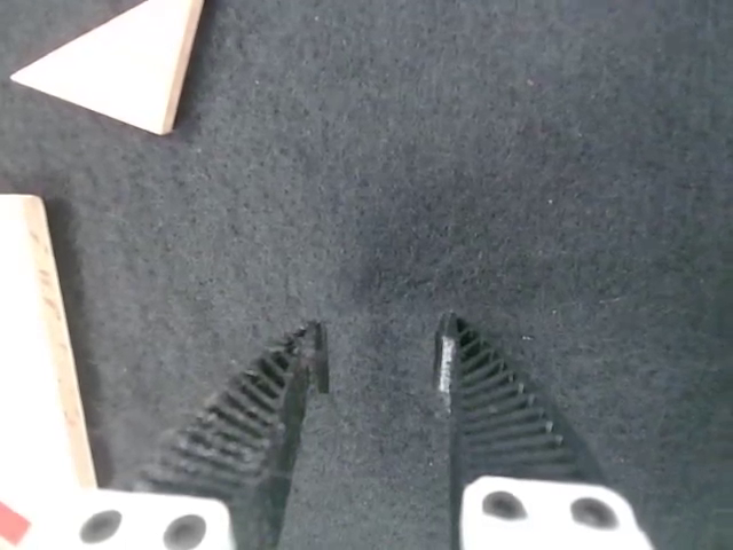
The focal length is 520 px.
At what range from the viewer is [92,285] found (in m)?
0.135

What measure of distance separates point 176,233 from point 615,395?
11.9 cm

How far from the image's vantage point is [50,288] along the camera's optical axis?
0.131m

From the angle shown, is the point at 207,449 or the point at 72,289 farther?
the point at 72,289

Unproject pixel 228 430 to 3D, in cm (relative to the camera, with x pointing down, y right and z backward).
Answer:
(2.8, -2.2, -8.9)

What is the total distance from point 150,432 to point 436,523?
84mm

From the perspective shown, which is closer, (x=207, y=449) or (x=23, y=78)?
(x=207, y=449)

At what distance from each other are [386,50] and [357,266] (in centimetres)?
5.0

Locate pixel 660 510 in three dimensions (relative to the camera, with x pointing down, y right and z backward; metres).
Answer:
(0.067, 0.082, -0.142)

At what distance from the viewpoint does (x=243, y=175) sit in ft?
0.410

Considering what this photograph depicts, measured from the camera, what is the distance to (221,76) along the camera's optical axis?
119mm

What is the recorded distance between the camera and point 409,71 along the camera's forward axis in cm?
11.7

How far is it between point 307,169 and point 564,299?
0.070 metres

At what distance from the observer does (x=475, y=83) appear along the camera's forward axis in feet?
0.383

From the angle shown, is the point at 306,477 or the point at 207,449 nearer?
the point at 207,449

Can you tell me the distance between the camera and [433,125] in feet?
0.392

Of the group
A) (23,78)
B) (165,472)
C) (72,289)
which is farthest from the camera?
(72,289)

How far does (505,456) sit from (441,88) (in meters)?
0.078

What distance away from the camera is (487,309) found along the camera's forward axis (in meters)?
0.130

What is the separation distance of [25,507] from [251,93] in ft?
0.432

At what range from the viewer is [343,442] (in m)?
0.142

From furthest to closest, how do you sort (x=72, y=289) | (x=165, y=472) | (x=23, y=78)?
(x=72, y=289), (x=23, y=78), (x=165, y=472)

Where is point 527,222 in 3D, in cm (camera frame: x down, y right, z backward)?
(-1.0, 4.0, -12.4)
